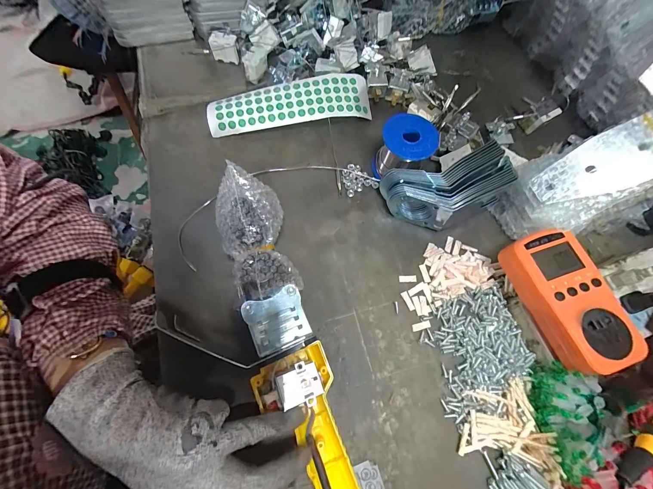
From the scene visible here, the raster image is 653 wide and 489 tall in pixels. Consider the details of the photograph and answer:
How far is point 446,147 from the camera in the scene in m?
0.357

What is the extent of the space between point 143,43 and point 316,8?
0.271 meters

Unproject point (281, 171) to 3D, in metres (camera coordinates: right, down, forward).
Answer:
(-0.056, -0.091, 0.351)

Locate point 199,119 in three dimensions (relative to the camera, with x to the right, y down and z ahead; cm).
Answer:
(-17.1, -16.8, 38.1)

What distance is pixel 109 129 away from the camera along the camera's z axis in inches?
52.24

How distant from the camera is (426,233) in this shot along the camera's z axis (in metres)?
0.341

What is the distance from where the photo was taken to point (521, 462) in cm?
25.4

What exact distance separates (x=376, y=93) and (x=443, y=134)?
0.112 m

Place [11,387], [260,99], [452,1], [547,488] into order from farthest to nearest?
[452,1]
[260,99]
[547,488]
[11,387]

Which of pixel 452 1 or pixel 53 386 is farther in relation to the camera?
pixel 452 1

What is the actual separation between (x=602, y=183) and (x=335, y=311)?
283 mm

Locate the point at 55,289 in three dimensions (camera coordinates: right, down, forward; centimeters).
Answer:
(-21.9, 3.7, 22.9)

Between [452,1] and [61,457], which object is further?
[452,1]

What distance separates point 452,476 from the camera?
0.259 metres

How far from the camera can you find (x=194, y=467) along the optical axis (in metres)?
0.194

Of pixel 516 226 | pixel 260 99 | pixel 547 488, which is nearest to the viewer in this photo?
pixel 547 488

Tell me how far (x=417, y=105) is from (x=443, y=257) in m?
0.205

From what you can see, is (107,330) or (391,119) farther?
(391,119)

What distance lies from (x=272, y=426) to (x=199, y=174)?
293 millimetres

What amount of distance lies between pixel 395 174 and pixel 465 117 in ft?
0.486

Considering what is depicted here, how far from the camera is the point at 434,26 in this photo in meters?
0.450

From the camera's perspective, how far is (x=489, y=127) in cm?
36.7

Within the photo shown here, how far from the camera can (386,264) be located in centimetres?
32.6
